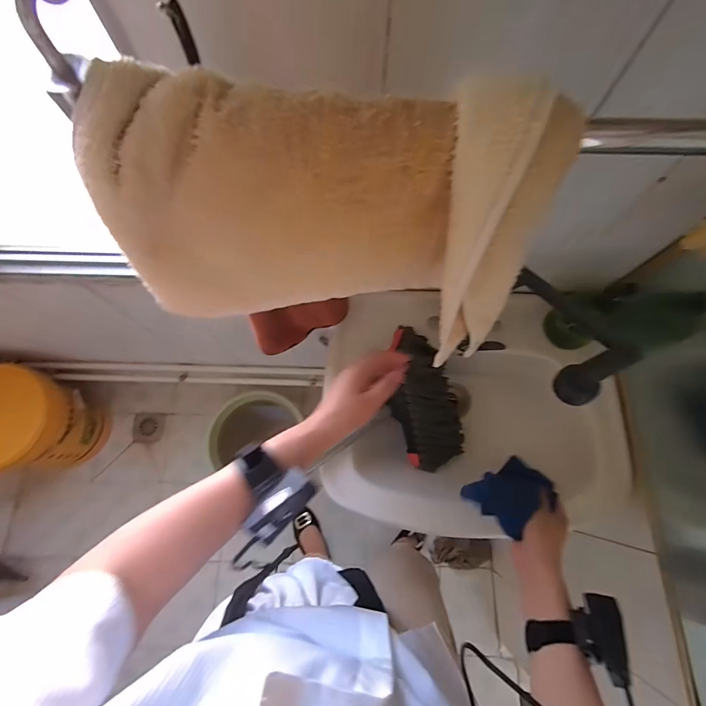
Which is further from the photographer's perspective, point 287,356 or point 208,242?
point 287,356

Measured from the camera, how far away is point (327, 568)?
0.516m

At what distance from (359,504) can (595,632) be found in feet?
1.126

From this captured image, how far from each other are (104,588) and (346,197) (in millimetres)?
311

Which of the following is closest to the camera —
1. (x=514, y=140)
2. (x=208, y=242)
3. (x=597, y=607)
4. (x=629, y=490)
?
(x=514, y=140)

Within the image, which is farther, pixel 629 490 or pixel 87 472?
pixel 87 472

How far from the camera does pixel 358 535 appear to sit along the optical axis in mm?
1284

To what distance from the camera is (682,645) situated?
0.521 meters

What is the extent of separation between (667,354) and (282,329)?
2.811 feet

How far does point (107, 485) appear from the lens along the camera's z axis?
1310mm

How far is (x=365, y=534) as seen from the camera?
1.283m

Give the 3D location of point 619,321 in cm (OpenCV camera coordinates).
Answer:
(40.6, -4.8, 56.3)

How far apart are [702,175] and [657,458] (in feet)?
2.428

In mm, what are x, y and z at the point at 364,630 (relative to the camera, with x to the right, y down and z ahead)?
(10, 243, 324)

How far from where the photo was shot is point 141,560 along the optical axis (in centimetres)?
29.1

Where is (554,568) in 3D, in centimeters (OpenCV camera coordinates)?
(23.6, 25.3, 43.5)

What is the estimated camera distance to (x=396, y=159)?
18.1 centimetres

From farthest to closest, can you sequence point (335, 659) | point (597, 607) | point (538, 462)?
1. point (538, 462)
2. point (597, 607)
3. point (335, 659)

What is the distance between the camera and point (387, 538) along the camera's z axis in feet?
4.152

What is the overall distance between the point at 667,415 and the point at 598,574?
0.461 m

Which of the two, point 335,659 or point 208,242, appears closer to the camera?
point 208,242

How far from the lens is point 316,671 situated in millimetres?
238

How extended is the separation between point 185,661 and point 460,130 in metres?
0.327
